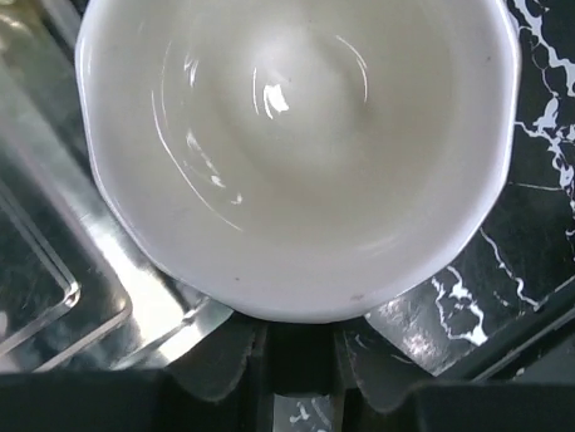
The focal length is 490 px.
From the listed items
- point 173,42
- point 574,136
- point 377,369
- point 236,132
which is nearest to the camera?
point 377,369

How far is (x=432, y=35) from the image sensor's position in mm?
97

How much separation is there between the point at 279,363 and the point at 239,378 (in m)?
0.042

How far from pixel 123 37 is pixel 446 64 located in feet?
0.203

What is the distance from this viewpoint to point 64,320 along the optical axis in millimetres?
266

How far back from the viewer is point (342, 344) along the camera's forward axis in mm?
98

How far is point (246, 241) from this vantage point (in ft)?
0.360

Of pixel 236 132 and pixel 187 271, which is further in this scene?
pixel 236 132

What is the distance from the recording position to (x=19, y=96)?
0.257 m

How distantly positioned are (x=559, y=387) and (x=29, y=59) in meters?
0.284

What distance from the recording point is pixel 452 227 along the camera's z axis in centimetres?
9.4

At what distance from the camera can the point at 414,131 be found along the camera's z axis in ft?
0.358

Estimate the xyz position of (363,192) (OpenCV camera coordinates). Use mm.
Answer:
(18, -6, 117)

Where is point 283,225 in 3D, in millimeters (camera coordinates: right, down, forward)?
(-1, 2, 115)

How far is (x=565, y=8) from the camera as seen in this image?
0.860 ft

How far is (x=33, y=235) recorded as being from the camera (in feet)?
0.861

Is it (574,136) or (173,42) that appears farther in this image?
(574,136)

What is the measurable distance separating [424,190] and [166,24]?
0.062m

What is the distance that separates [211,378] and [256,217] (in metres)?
0.047

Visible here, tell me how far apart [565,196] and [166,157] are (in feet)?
0.809

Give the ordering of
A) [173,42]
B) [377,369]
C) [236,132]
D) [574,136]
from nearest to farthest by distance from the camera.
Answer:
1. [377,369]
2. [173,42]
3. [236,132]
4. [574,136]

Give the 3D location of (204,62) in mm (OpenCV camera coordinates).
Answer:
(-19, -35, 113)

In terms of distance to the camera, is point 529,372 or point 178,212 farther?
point 529,372
